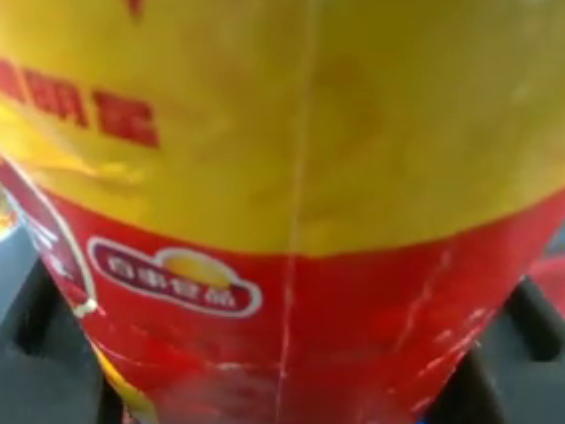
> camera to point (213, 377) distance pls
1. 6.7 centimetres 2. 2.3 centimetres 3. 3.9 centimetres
1. 6.7 centimetres
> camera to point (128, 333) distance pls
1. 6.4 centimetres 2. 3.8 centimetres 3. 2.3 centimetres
1. 6.4 centimetres
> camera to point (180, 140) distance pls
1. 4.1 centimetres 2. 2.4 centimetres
1. 4.1 centimetres
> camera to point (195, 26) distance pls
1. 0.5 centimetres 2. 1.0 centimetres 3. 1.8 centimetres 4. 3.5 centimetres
4. 3.5 centimetres
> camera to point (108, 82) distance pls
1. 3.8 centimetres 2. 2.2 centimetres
1. 3.8 centimetres
